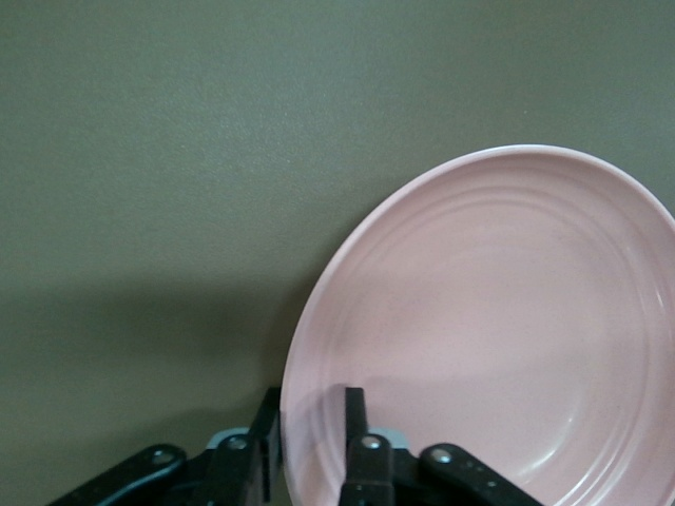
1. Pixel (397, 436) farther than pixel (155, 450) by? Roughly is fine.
Looks like 6 cm.
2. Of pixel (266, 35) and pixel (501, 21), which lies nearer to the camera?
That would be pixel (266, 35).
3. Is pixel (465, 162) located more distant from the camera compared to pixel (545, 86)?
no
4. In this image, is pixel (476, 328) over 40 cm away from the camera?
no
